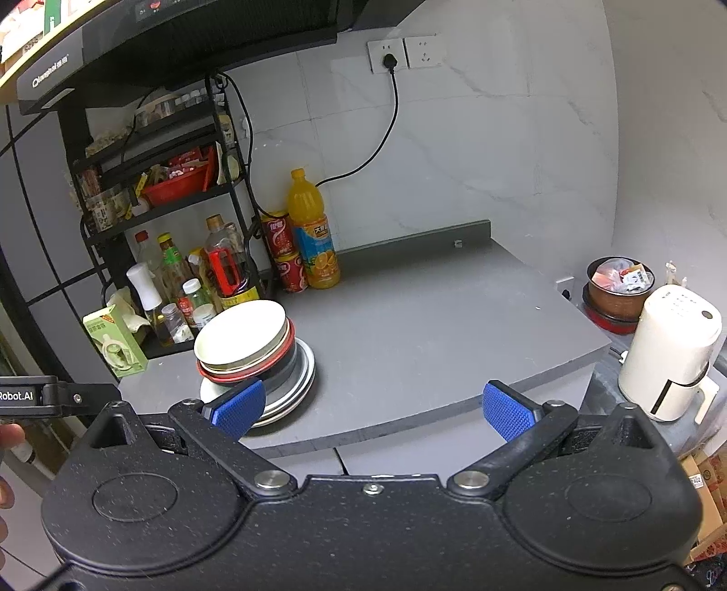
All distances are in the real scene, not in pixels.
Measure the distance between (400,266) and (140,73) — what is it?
0.723 metres

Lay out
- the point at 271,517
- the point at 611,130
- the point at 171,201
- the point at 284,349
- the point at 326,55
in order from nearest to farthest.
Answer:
the point at 271,517 → the point at 284,349 → the point at 171,201 → the point at 326,55 → the point at 611,130

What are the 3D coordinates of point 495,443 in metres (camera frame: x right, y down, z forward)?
(0.213, 0.247, 0.529)

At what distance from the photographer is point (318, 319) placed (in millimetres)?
686

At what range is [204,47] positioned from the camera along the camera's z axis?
418mm

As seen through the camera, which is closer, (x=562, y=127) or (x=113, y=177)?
(x=113, y=177)

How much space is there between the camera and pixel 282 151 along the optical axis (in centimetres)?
68.6

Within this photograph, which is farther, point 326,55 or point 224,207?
point 224,207

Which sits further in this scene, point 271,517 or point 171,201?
point 171,201

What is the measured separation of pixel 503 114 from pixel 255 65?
23.89 inches

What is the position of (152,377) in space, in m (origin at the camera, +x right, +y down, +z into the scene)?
(-0.479, 0.162, 0.604)

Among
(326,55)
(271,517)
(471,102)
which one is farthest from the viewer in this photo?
(471,102)

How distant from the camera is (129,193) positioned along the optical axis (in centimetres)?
51.0

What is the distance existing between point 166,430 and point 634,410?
0.134 m

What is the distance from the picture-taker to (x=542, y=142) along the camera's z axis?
2.529 feet

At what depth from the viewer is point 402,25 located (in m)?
0.571

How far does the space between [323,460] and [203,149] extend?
26.58 inches

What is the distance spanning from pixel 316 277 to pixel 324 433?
409mm

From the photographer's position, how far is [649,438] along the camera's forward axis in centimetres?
6.2

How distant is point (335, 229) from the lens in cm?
80.7

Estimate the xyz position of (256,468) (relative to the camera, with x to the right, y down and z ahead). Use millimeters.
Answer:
(-23, 33, 58)

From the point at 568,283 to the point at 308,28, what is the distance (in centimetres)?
107.2

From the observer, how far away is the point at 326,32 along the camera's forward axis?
518mm
